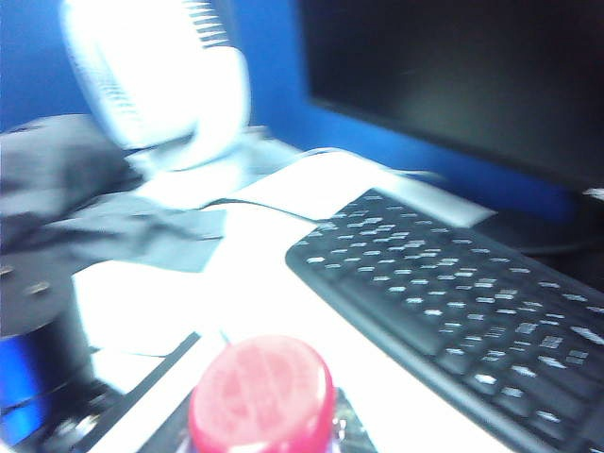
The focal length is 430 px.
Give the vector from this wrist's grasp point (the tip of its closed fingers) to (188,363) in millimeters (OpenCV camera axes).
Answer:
(-35, 14, 63)

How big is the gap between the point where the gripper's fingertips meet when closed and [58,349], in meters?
0.152

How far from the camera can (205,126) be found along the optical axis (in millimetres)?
588

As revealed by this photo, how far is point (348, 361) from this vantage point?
36.3 cm

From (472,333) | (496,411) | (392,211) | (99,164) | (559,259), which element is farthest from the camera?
(99,164)

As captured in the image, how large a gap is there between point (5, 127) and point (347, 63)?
0.522 metres

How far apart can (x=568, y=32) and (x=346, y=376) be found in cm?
28.7

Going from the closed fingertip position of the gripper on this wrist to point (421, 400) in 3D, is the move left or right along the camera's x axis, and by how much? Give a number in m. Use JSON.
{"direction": "right", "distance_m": 0.096}

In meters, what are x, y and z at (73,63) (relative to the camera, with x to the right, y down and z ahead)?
(-0.351, -0.242, 0.645)

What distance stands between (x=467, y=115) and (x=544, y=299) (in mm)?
164

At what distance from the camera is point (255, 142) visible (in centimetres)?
82.9

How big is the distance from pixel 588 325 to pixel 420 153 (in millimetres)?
303

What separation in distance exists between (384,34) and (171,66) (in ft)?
0.937

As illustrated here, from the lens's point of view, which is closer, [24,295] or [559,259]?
[24,295]

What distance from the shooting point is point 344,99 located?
431 mm

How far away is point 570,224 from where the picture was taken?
0.368 m

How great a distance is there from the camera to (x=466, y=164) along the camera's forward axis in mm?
525

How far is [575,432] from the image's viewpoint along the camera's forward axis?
0.918 feet

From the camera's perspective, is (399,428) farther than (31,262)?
Yes

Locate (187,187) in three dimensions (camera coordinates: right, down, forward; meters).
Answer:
(-0.173, -0.054, 0.619)

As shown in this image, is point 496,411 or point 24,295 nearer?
point 24,295

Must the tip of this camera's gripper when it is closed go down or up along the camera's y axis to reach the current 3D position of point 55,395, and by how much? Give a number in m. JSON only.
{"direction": "down", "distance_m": 0.046}

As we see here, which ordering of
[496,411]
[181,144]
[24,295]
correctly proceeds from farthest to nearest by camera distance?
[181,144] → [496,411] → [24,295]

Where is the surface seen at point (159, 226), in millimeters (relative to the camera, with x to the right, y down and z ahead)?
(-173, 2, 500)

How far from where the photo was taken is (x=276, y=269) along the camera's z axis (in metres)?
0.461

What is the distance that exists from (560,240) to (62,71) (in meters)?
0.686

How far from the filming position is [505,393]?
1.007 feet
